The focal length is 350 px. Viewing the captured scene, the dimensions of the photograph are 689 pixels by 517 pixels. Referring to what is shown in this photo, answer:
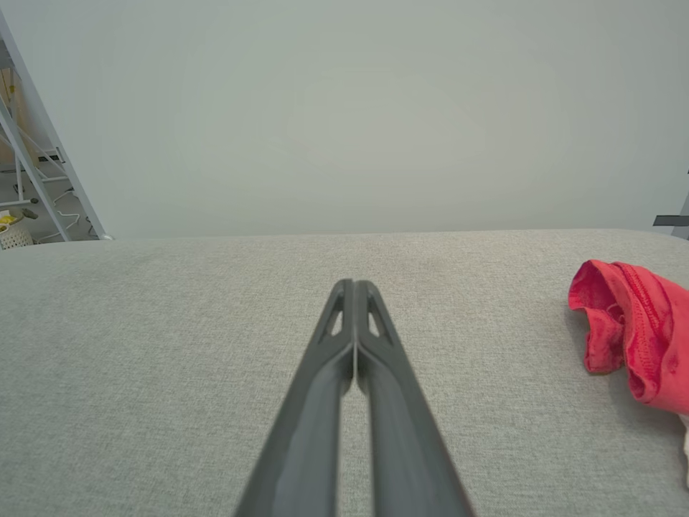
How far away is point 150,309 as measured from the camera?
1.153ft

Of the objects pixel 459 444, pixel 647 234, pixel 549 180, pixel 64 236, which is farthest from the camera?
pixel 64 236

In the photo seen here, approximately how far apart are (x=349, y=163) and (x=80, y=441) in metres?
0.53

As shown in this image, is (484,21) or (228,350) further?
(484,21)

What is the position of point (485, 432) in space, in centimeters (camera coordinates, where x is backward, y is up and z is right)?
(-21.6, -10.7, 8.6)

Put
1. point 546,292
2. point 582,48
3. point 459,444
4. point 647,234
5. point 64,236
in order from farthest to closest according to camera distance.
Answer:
point 64,236
point 582,48
point 647,234
point 546,292
point 459,444

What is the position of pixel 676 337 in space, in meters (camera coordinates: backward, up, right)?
(-0.211, -0.049, 0.203)

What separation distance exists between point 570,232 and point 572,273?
0.392 feet

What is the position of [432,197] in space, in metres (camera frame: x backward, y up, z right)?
(-0.642, 0.110, 0.158)

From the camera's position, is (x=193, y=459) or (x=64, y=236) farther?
(x=64, y=236)

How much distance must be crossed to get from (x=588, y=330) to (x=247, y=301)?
299 mm

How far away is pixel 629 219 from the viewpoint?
1.978 feet

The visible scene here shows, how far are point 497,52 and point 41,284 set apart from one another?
68.9cm

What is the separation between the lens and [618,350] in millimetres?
243

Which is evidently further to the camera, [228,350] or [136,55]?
[136,55]

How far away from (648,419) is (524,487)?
9.7cm

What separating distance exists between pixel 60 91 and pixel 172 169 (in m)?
0.26

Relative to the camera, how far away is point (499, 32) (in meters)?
0.50

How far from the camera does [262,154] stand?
658mm

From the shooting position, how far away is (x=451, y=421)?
0.22 m

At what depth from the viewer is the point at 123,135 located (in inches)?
27.30

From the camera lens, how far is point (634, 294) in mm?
245

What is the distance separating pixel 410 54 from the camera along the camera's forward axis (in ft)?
1.74
